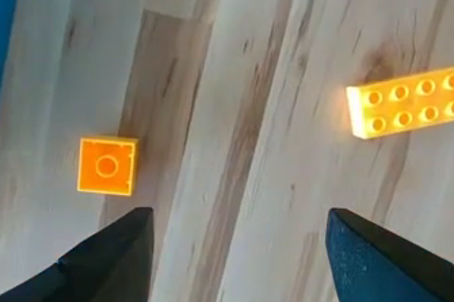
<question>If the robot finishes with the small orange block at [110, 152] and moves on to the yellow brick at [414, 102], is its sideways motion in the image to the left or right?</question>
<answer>right</answer>
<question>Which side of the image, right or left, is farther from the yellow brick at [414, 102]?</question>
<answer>left</answer>
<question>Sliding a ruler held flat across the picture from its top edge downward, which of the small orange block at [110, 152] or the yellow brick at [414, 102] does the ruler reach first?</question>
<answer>the yellow brick</answer>
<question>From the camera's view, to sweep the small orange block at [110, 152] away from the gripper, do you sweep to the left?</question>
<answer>yes</answer>
